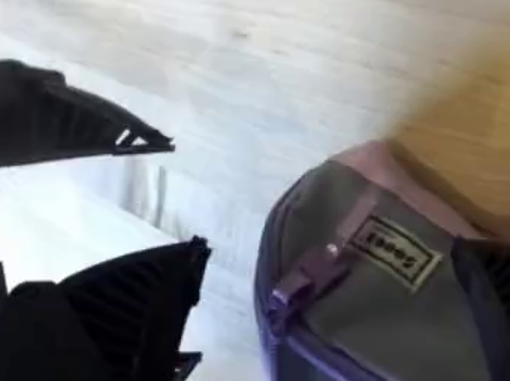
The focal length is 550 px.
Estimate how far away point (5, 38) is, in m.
0.474
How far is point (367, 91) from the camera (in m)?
0.289
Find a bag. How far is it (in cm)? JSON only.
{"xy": [443, 336], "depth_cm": 20.6}
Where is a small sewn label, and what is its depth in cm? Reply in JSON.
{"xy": [386, 244], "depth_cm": 22.7}
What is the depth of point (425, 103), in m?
0.272
